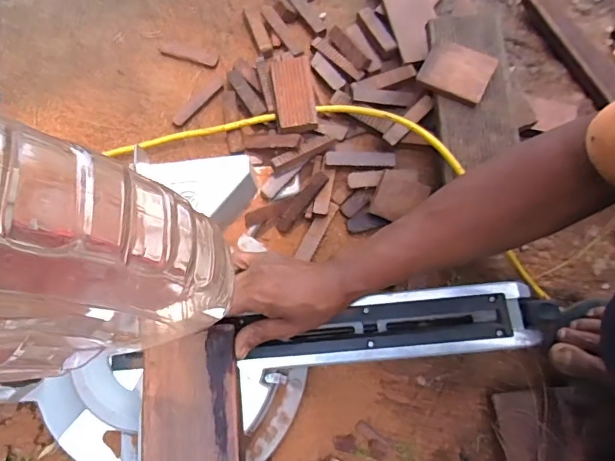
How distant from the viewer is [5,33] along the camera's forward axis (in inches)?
27.06

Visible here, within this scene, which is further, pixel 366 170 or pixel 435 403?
pixel 366 170

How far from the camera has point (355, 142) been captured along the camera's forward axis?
0.64 meters

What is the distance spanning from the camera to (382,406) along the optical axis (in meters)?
0.54

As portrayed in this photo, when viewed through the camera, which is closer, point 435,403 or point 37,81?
point 435,403

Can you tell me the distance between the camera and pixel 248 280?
446 millimetres

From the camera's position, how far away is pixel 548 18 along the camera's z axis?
27.06 inches

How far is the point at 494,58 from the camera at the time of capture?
0.58 meters

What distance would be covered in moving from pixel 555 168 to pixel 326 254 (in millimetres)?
279

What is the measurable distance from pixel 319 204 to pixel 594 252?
34.2 centimetres

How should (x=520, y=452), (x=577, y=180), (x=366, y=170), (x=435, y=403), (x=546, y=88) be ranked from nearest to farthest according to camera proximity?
1. (x=577, y=180)
2. (x=520, y=452)
3. (x=435, y=403)
4. (x=366, y=170)
5. (x=546, y=88)

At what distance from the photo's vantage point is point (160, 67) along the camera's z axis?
26.00 inches

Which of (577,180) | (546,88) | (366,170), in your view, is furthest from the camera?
(546,88)

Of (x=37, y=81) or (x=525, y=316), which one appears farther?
(x=37, y=81)

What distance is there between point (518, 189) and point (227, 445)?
33.6 cm

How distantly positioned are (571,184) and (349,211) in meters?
0.27

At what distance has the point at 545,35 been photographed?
684 mm

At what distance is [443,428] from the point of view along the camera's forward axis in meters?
0.53

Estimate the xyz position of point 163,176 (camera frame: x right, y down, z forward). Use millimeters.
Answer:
(-170, -64, 538)

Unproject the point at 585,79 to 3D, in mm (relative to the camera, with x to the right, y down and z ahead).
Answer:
(375, -205, 654)

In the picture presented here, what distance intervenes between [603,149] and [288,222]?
1.117ft

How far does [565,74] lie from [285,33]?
394mm

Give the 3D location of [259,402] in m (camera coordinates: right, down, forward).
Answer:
(-0.048, 0.171, 0.461)
